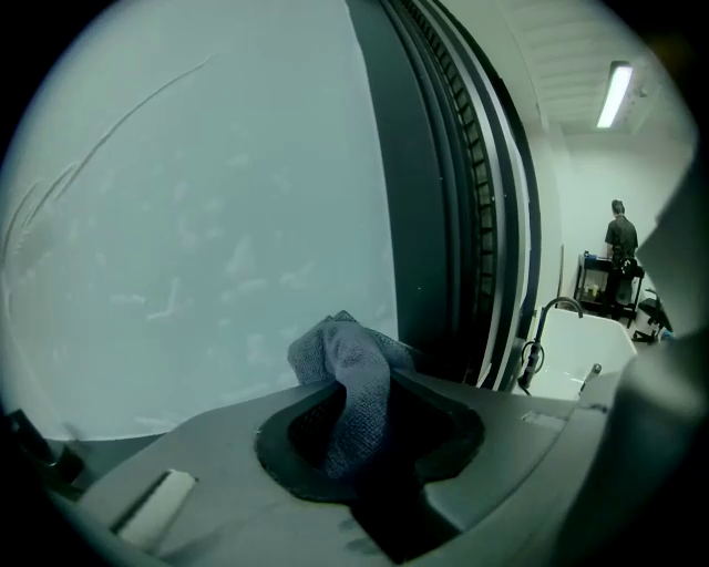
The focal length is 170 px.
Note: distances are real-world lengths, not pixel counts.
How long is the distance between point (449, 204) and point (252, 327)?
0.514 ft

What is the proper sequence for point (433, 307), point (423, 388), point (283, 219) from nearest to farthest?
point (423, 388), point (283, 219), point (433, 307)

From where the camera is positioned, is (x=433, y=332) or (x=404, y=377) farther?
(x=433, y=332)

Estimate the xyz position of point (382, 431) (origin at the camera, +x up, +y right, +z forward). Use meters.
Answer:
(-0.083, 0.015, 0.076)

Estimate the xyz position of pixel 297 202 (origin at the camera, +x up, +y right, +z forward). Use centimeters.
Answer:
(5.4, -3.9, 10.0)

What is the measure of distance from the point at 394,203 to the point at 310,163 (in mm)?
76

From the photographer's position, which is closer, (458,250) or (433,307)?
(458,250)

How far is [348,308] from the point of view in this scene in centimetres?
13.3

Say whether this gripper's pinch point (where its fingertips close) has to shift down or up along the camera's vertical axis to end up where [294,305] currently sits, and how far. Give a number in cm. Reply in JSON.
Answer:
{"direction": "up", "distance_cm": 4.0}

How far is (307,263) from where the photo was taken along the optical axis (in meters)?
0.110

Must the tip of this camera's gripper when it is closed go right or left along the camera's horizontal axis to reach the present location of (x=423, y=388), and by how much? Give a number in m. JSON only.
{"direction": "right", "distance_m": 0.025}

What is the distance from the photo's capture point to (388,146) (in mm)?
123

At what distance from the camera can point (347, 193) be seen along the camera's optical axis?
0.118 meters

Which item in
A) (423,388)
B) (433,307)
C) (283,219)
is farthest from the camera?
(433,307)

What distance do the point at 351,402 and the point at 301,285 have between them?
0.079m

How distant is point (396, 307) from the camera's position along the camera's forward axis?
0.160 meters

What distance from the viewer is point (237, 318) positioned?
0.293 ft

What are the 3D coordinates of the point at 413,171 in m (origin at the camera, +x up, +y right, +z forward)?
(0.091, 0.045, 0.114)

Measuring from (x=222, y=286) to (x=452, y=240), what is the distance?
6.04 inches

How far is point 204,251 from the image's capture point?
75mm

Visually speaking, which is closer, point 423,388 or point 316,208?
point 423,388

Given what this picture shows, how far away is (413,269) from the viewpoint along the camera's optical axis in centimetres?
13.7

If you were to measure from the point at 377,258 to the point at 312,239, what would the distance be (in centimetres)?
5.8

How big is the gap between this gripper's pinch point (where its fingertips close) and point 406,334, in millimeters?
62

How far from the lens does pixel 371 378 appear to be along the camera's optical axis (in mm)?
87

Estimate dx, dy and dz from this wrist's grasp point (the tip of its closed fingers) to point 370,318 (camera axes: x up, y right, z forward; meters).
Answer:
(0.023, 0.004, 0.037)
